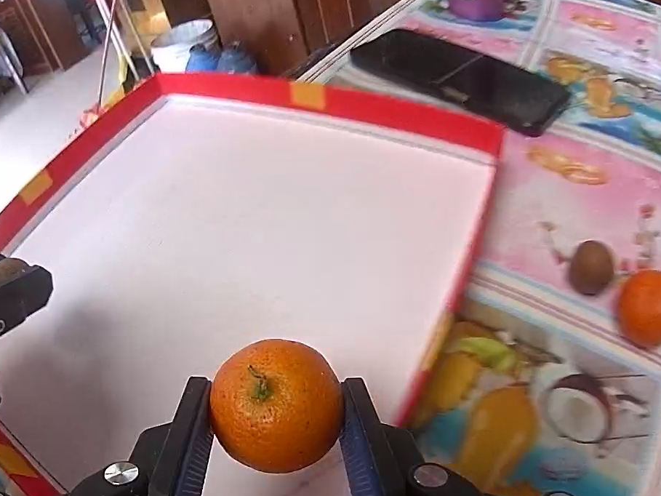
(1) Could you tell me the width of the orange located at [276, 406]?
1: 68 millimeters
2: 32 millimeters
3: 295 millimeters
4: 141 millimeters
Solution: 2
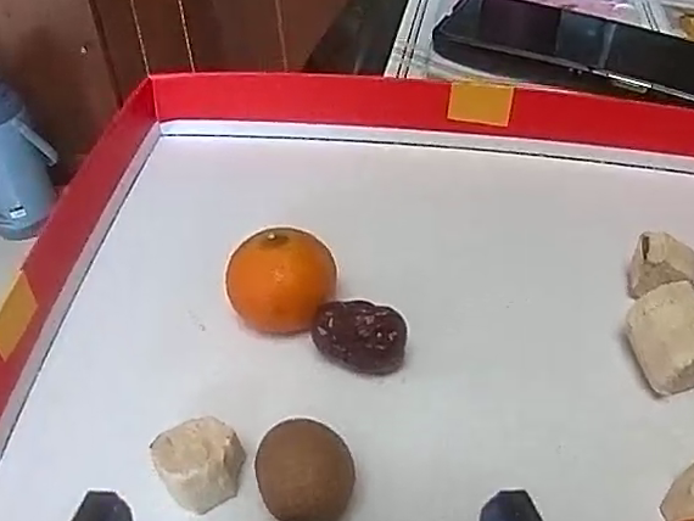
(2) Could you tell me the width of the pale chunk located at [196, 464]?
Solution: 21 millimeters.
